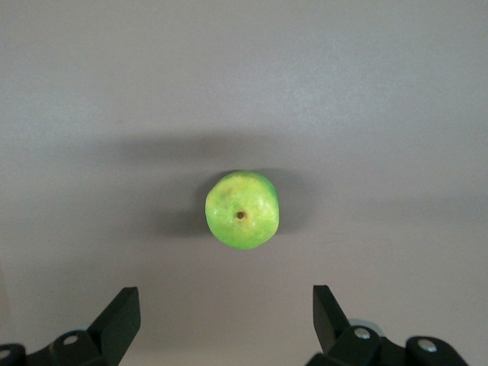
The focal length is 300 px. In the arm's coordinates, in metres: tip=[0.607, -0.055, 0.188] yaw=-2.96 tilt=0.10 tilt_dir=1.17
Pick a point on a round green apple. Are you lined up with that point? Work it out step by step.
Round green apple: pixel (241, 203)
Where the gripper would land: (240, 219)
Gap right in the picture ≈ 0.002 m
Gap up in the picture ≈ 0.015 m
Picture right, in the arm's axes = (cos(yaw), sin(yaw)) = (cos(-2.96), sin(-2.96)) = (-0.984, -0.181)
Picture up, in the arm's axes = (-sin(yaw), cos(yaw)) = (0.181, -0.984)
Move = gap right · picture right + gap up · picture up = 0.002 · (-0.984, -0.181) + 0.015 · (0.181, -0.984) = (0.001, -0.015) m
Target = tip + move = (0.607, -0.055) + (0.001, -0.015) = (0.608, -0.070) m
Length of the move = √(0.001² + (-0.015)²) = 0.015 m
Lined up (within 0.02 m)? 0.015 < 0.02, so yes
